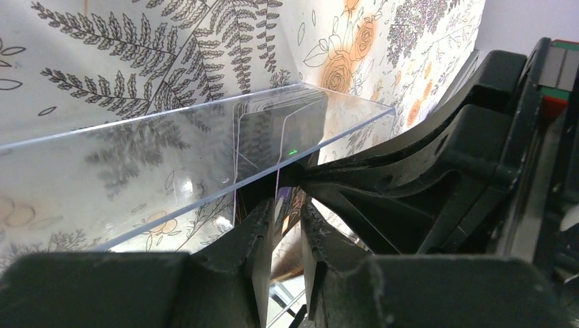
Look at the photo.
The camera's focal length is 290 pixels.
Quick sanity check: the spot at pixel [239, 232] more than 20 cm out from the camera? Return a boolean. false
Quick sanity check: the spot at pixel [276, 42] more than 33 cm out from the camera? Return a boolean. false
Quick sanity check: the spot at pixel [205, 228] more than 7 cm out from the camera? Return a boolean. true
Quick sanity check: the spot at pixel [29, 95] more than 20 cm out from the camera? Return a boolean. false
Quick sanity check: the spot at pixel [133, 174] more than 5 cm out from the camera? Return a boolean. true
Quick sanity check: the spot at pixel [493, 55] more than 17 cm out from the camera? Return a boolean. false
